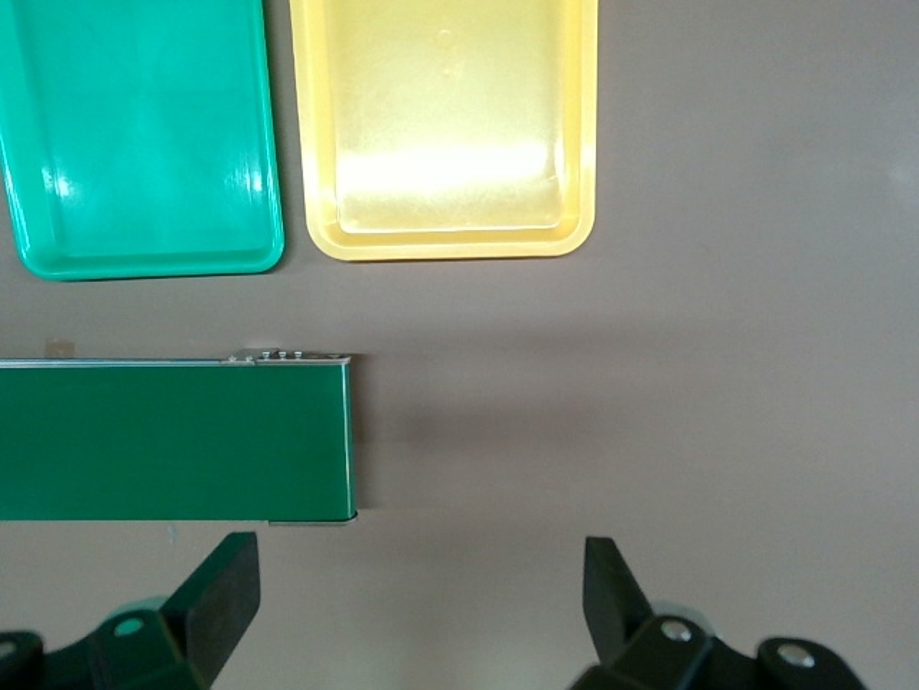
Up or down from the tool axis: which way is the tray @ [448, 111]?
Up
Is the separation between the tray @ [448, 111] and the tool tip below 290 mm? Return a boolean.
False
